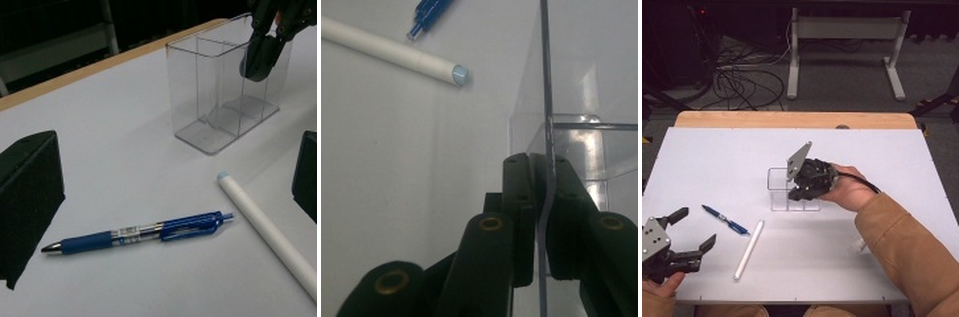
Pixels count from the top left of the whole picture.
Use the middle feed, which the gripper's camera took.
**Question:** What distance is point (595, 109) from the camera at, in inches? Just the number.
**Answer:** 7

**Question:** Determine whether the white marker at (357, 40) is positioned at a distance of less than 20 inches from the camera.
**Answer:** yes

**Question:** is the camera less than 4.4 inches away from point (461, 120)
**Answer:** no

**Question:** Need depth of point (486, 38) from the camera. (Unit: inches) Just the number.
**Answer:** 8

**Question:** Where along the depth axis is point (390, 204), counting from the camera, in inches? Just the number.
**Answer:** 7

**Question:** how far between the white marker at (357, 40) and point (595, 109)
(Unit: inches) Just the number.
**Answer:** 6

